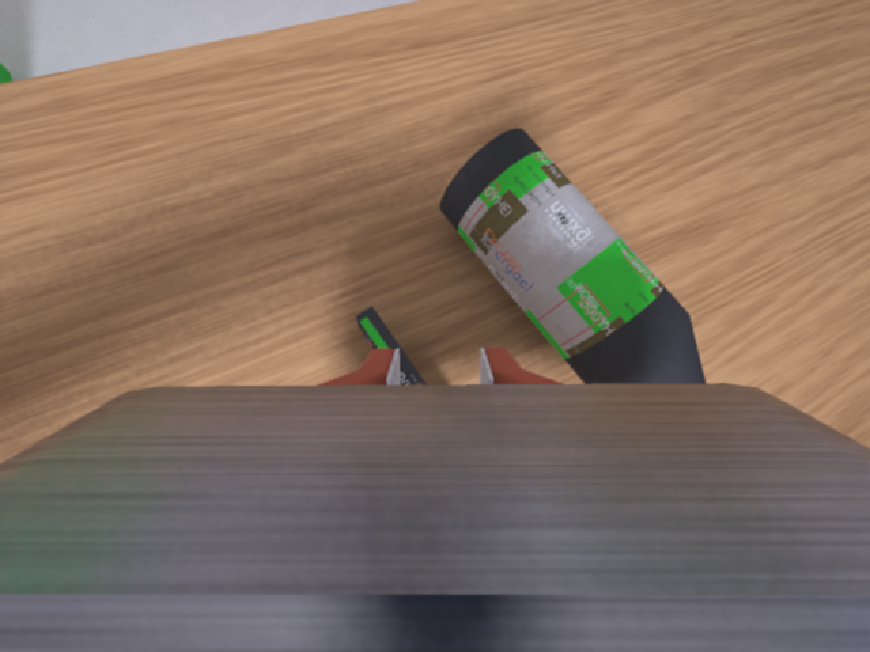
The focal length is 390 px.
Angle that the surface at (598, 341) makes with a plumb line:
36°
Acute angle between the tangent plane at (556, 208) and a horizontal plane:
5°
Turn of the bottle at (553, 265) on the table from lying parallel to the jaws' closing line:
52°
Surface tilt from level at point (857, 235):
0°
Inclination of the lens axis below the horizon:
72°
